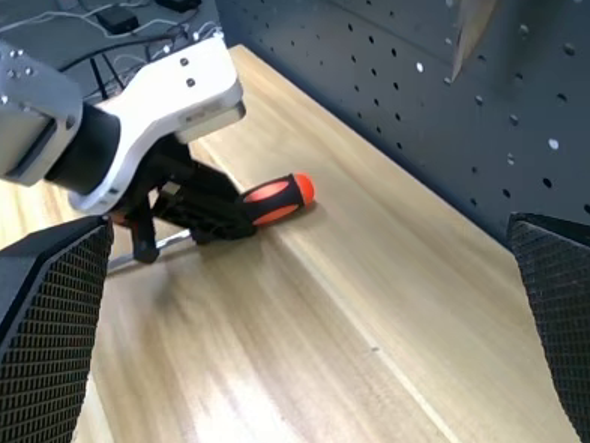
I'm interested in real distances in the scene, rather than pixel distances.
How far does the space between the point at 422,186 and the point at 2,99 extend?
0.878ft

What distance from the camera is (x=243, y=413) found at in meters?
0.310

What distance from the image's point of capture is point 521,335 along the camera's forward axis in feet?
1.032

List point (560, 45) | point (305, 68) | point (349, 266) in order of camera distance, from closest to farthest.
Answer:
1. point (560, 45)
2. point (349, 266)
3. point (305, 68)

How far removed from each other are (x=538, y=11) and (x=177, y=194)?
208 mm

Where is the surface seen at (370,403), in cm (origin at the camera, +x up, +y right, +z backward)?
(-9.0, 3.7, -30.2)

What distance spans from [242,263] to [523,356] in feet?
0.559

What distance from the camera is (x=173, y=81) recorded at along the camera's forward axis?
11.96 inches

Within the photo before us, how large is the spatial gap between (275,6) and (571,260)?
0.448 m

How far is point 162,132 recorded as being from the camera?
30.6cm

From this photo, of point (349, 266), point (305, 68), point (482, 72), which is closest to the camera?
point (482, 72)

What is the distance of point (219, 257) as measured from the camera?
1.277ft

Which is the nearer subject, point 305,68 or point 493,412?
point 493,412

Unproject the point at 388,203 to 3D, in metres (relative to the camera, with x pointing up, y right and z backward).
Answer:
(0.013, 0.062, -0.398)

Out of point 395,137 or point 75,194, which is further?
point 395,137

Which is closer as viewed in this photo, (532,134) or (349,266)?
(532,134)

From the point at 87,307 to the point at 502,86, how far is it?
0.863ft

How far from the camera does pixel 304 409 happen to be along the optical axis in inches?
12.02

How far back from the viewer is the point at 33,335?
0.068 meters

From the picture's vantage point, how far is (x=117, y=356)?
1.138ft

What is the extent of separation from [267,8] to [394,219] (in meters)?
0.236

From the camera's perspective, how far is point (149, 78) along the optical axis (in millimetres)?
309

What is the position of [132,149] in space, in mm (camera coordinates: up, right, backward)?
(38, -85, -304)
